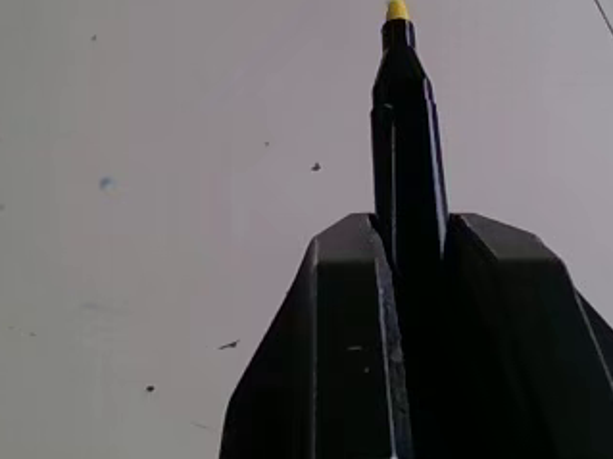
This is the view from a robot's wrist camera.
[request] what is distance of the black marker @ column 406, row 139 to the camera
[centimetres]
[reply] I'd say 9.9 cm.
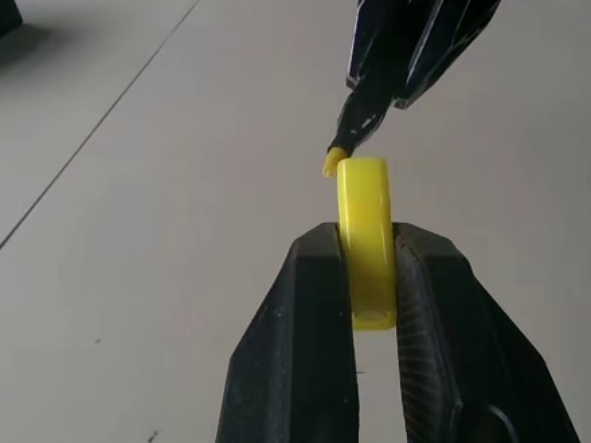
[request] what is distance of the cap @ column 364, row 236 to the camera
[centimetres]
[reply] I'd say 9.2 cm.
